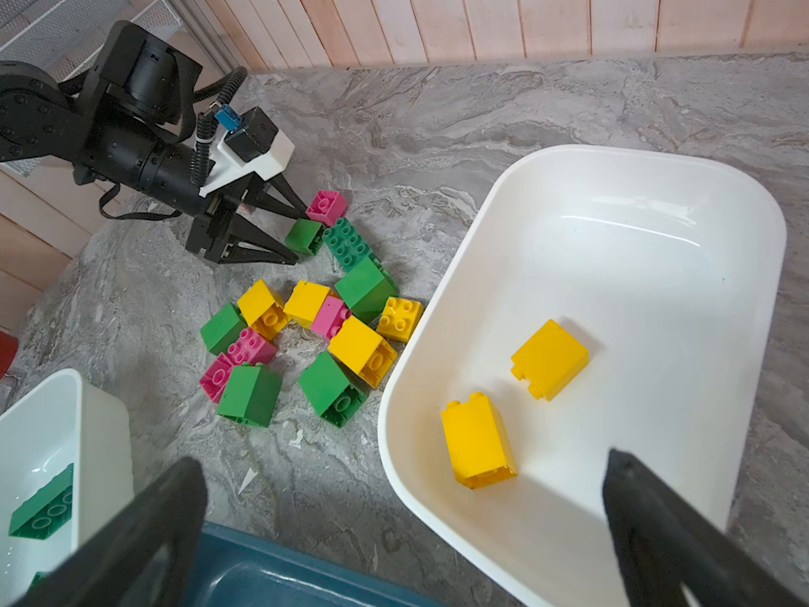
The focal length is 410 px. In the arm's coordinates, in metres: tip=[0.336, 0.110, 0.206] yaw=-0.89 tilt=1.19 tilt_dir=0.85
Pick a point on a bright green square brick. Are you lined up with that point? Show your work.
Bright green square brick: pixel (255, 385)
Spot straight below the gripper: (522, 547)
Error right in the image ~ -0.195 m
Error up in the image ~ 0.110 m
Image right, in the arm's axes = (cos(yaw), sin(yaw)) = (cos(-0.89), sin(-0.89)) = (0.629, -0.777)
Image up, in the arm's axes = (-sin(yaw), cos(yaw)) = (0.777, 0.629)
Move = error right * image right + error up * image up = -0.195 * (0.629, -0.777) + 0.110 * (0.777, 0.629) = (-0.037, 0.221) m
Target = tip + move = (0.336, 0.110) + (-0.037, 0.221) = (0.299, 0.331) m
Distance to move = sqrt((-0.037)**2 + 0.221**2) = 0.224 m
Lined up (within 0.02 m)? 0.224 >= 0.02, so no
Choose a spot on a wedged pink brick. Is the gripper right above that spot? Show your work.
Wedged pink brick: pixel (328, 207)
Spot straight below the gripper: (522, 547)
Error right in the image ~ -0.151 m
Error up in the image ~ 0.289 m
Image right, in the arm's axes = (cos(yaw), sin(yaw)) = (cos(-0.89), sin(-0.89)) = (0.629, -0.777)
Image up, in the arm's axes = (-sin(yaw), cos(yaw)) = (0.777, 0.629)
Move = error right * image right + error up * image up = -0.151 * (0.629, -0.777) + 0.289 * (0.777, 0.629) = (0.130, 0.299) m
Target = tip + move = (0.336, 0.110) + (0.130, 0.299) = (0.466, 0.409) m
Distance to move = sqrt(0.130**2 + 0.299**2) = 0.326 m
Lined up (within 0.02 m)? 0.326 >= 0.02, so no
